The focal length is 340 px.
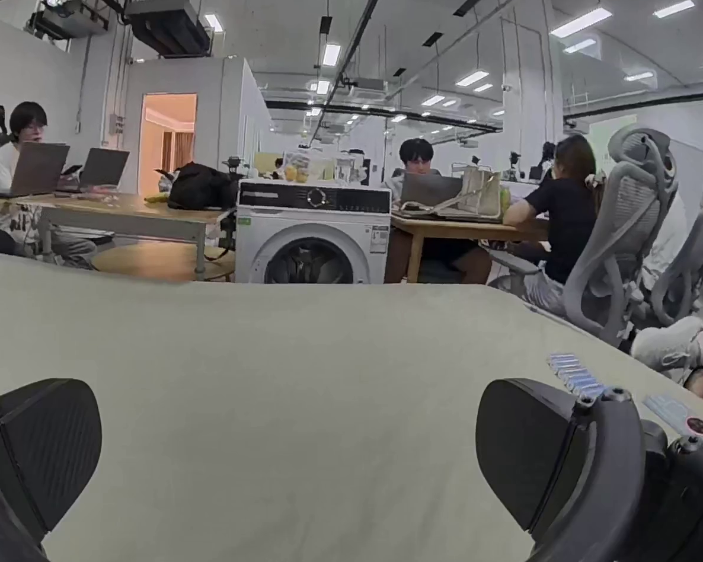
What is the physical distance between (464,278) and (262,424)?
1.501 metres

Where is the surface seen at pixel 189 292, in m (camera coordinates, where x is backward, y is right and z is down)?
(-0.789, -0.406, 0.040)

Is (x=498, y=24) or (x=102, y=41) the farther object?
(x=498, y=24)

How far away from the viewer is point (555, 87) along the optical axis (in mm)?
5057

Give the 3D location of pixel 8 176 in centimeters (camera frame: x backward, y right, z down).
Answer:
(-96.7, -163.0, -42.2)

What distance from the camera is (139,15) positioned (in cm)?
315.3

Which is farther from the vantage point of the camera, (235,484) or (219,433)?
(219,433)

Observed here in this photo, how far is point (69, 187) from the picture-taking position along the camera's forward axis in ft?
3.486

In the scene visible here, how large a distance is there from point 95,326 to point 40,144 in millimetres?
917

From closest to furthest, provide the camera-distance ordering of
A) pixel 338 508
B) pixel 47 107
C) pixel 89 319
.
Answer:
pixel 338 508
pixel 89 319
pixel 47 107

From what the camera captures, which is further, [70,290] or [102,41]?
[102,41]

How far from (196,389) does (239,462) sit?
149mm

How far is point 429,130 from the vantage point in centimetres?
746.9

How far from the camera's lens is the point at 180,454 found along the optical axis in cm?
30.7

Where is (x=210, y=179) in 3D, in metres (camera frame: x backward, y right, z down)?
(-1.082, -0.499, -0.353)

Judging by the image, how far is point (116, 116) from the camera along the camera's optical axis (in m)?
4.441

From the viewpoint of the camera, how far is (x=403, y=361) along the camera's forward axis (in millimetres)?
586

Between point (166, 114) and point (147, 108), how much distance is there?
0.396 m

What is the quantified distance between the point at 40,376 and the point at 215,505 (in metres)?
0.323

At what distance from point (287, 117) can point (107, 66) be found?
4.199 m

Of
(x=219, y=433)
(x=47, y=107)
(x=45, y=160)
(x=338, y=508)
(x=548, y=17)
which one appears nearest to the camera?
(x=338, y=508)

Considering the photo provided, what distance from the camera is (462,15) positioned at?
5.475m

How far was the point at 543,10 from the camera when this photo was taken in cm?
455.0
